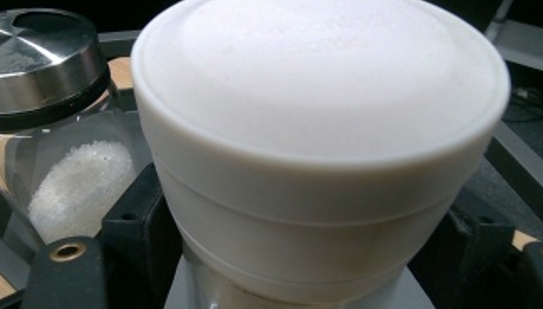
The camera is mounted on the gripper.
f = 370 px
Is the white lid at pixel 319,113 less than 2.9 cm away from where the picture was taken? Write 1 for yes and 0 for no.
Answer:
0
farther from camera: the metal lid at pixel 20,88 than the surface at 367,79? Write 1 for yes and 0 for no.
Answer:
1
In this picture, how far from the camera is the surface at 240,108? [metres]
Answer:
I'd estimate 0.049 m.
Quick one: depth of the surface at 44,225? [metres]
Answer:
About 0.156 m from the camera.
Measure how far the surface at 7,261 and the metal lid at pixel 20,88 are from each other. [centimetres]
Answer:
Close to 8.8 cm.
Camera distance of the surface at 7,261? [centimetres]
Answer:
Looks like 15.5 cm.
